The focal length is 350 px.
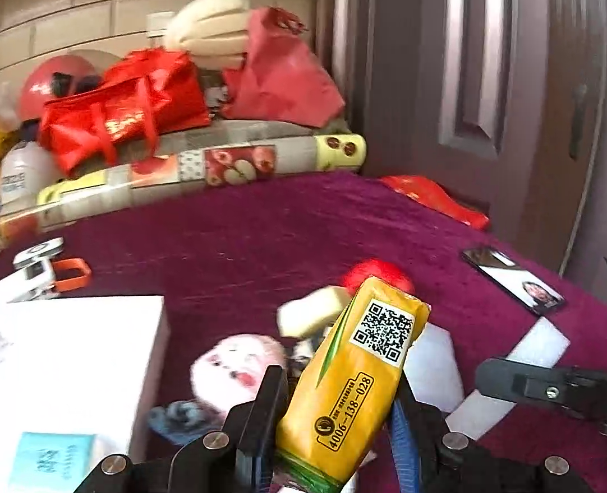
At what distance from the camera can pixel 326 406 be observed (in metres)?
0.087

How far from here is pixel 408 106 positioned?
0.954 meters

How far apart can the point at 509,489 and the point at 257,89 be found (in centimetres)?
87.1

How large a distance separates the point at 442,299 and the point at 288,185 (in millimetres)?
452

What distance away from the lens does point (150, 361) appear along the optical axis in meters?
0.235

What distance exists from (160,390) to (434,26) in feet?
3.501

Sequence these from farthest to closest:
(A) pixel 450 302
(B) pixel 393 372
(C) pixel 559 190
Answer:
(C) pixel 559 190 → (A) pixel 450 302 → (B) pixel 393 372

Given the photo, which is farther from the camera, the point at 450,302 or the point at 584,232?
the point at 584,232

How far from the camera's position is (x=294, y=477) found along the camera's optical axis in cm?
8.0

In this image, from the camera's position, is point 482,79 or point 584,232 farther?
point 482,79

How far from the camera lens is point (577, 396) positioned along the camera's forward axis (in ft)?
0.318

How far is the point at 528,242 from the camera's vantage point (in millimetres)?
580

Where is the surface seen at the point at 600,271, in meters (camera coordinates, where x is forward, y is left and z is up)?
(0.518, -0.612, -0.028)

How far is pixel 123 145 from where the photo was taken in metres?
0.688

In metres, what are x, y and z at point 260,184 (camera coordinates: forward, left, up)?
(0.741, 0.095, 0.137)

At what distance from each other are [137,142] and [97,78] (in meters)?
0.280

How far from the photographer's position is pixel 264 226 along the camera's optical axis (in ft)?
1.802

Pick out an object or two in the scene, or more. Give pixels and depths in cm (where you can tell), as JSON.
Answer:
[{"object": "yellow pack", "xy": [350, 394], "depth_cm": 9.0}, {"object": "pink plush", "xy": [238, 368], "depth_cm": 22.9}, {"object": "phone", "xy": [511, 278], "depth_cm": 39.6}, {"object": "pale blue packet", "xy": [51, 460]}, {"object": "purple cloth", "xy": [281, 241], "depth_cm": 49.7}, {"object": "long foam strip", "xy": [541, 345], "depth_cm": 12.7}]
